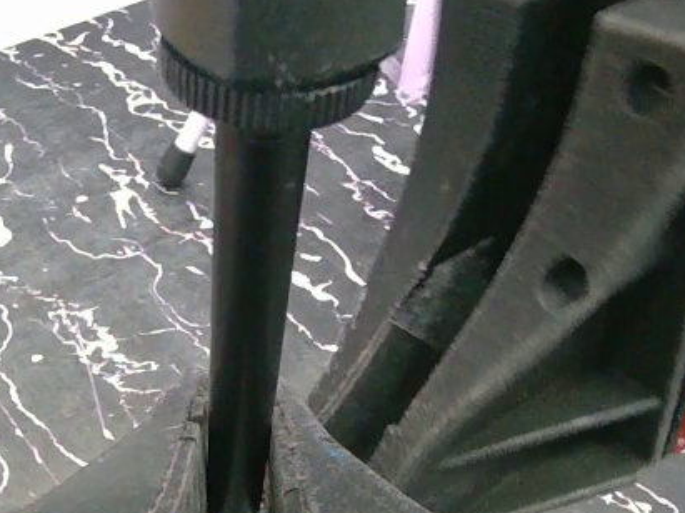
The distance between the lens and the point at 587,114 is 11.8 cm.
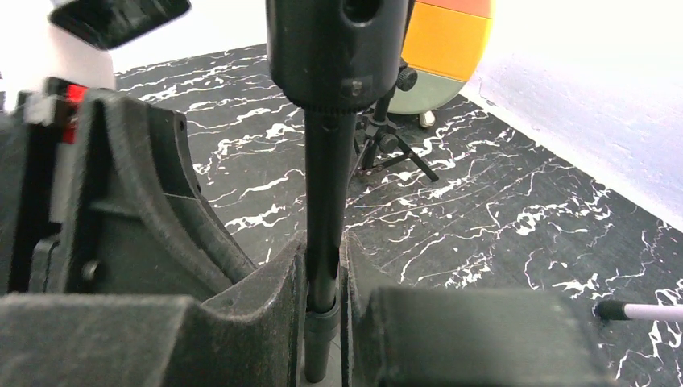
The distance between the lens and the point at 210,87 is 55.0 cm.
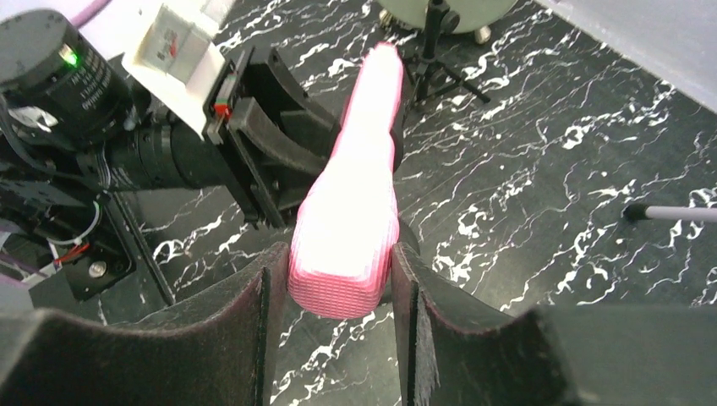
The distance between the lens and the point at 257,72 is 22.4 cm.
